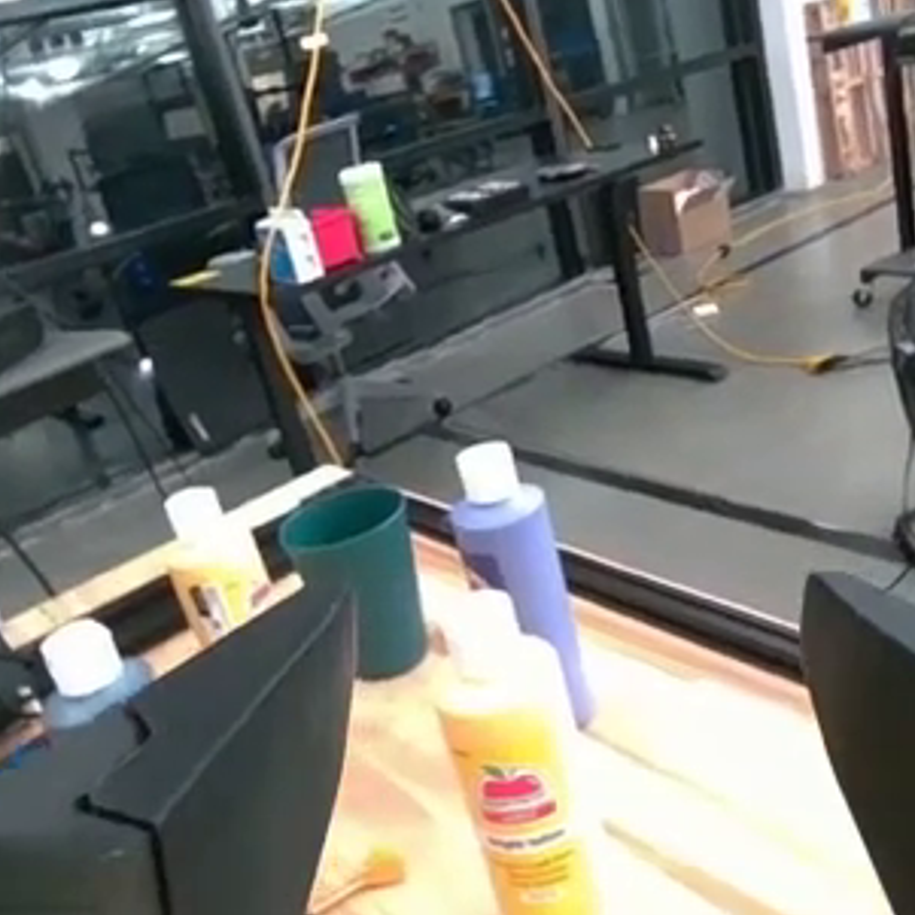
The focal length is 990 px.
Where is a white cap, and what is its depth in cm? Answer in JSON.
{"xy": [80, 655], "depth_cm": 41.9}
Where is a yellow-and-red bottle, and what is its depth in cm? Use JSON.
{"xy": [500, 709], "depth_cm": 35.5}
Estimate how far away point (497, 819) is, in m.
0.373
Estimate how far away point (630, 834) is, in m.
0.464
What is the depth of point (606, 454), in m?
3.017
